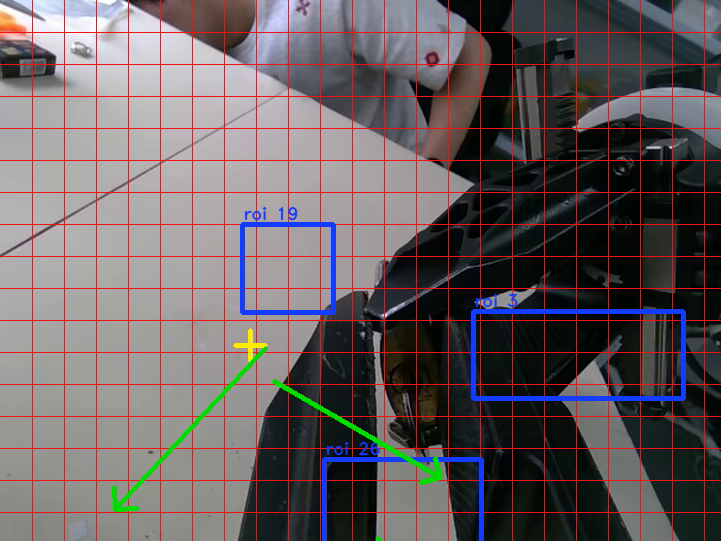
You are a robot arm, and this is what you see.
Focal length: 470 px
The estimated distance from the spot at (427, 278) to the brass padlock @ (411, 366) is 1.7 centimetres.
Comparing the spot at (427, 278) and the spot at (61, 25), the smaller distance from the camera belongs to the spot at (427, 278).
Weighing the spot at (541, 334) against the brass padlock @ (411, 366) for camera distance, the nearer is the brass padlock @ (411, 366).
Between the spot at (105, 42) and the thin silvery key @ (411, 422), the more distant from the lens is the spot at (105, 42).
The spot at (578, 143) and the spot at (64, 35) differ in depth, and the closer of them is the spot at (578, 143).
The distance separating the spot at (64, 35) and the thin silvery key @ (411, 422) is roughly 50.3 centimetres.
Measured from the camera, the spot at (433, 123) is 79.6 centimetres away.
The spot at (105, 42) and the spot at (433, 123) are 50.6 centimetres apart.
